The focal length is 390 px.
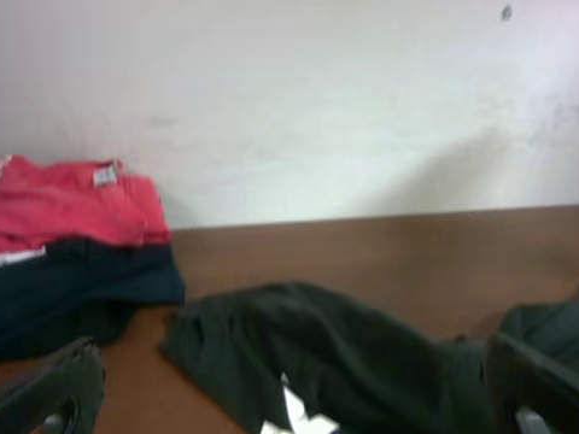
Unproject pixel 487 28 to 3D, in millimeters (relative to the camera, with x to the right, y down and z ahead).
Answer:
(310, -295, 603)

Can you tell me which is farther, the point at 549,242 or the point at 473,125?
the point at 473,125

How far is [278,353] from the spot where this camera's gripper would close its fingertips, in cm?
28.0

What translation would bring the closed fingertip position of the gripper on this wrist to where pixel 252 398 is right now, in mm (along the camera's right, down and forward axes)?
(-31, 117, 230)

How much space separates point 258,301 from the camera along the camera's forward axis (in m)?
0.416

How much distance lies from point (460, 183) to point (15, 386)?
2.413 feet

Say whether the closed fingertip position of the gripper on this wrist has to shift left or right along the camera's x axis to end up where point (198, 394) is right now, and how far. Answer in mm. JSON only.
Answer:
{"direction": "left", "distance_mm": 77}

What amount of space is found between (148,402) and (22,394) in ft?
0.945

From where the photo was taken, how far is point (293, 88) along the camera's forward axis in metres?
0.581

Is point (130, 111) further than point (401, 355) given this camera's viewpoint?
Yes

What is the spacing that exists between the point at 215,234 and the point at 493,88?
51.9 centimetres

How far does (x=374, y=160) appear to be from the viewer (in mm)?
653

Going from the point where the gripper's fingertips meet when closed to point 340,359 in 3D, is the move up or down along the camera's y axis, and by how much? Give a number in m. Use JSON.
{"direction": "down", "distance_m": 0.094}

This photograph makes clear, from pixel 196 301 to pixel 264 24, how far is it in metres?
0.379

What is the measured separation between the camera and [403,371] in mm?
337

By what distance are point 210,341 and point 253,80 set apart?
370mm

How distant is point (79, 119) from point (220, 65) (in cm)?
20.8

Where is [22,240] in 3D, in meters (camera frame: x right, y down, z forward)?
(-0.271, 0.024, 0.399)

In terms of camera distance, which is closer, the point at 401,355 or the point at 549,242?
the point at 401,355

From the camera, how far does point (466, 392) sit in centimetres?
31.1

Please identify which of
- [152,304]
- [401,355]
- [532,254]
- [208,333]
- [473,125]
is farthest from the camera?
[473,125]

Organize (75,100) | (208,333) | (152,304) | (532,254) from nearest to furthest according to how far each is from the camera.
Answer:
1. (208,333)
2. (152,304)
3. (75,100)
4. (532,254)

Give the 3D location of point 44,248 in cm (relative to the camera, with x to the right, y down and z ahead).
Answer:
(-25.1, 3.3, 40.2)

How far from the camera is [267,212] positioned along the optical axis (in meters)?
0.651

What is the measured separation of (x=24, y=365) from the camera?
0.352 m

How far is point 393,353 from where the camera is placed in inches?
13.82

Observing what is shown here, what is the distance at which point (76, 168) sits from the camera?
49.1cm
